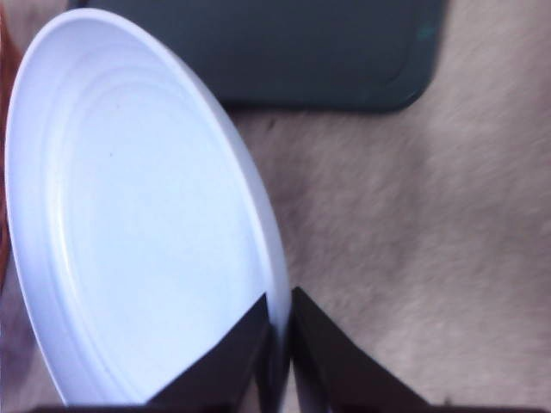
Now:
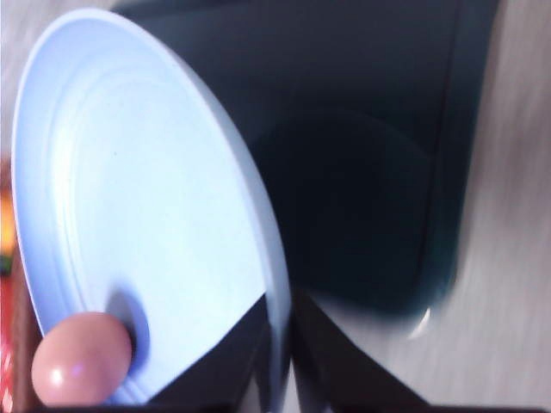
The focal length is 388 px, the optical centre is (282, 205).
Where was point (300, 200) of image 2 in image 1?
[295, 26]
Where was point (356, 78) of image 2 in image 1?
out of view
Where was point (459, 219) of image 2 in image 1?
[437, 14]
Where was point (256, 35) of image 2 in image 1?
out of view
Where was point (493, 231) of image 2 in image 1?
[461, 28]
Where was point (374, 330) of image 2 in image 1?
[359, 129]
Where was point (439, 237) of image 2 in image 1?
[421, 29]
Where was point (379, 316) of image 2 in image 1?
[365, 108]
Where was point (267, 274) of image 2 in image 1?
moved
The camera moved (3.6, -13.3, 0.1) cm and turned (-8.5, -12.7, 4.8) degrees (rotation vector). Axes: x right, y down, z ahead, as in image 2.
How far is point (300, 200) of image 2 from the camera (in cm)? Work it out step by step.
Same point in image 1: (295, 26)
Lens distortion: small
Without the rotation = (295, 26) rotated by (8.5, 12.7, -4.8) degrees = (369, -61)
Disparity in y = -61 - 200 = -261 px
Pixels from centre = -61 - 205 = -266 px
Depth = (focal length * move down - pixels from centre * move ahead) / disparity = (388 * (-13.3) - (-266) * 0.1) / (-261) = (-5160.4 - (-26.6)) / (-261) = -5133.8 / (-261) = 19.7 cm
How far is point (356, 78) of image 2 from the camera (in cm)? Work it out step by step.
Same point in image 1: out of view, so can't triangulate
Depth: about 17.9 cm
